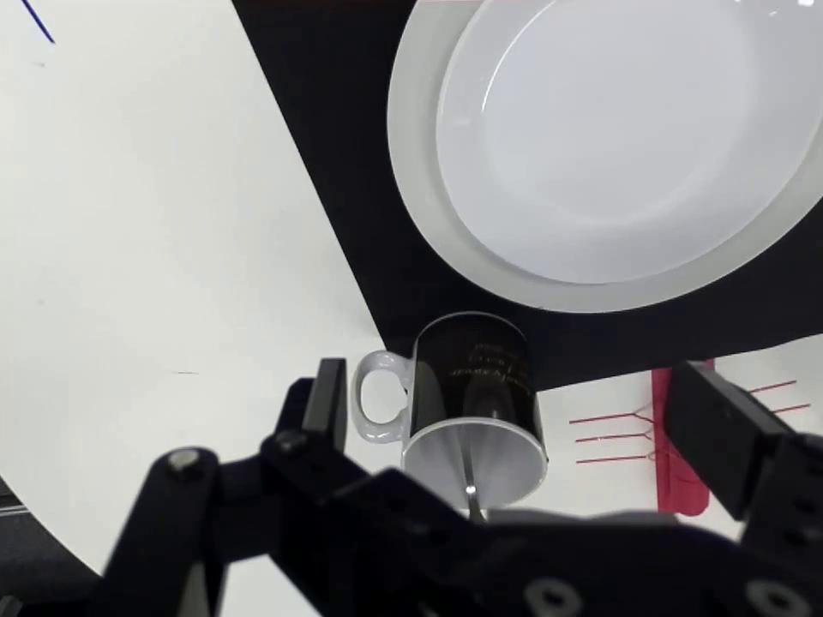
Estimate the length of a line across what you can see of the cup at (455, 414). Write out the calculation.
Actual span ≈ 11.2 cm
Endpoints: (359, 431), (537, 401)
Span in the image = √((537 - 359)² + (431 - 401)²) = 181 px
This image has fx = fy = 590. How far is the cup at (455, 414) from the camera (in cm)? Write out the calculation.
Depth = focal length × actual span / span in the image = 590 × 11.2 / 181 = 36.5 cm
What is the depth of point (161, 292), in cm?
41.6
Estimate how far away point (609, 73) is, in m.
0.30
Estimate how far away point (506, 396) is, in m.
0.35
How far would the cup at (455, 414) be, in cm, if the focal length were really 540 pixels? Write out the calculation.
Depth = focal length × actual span / span in the image = 540 × 11.2 / 181 = 33.4 cm
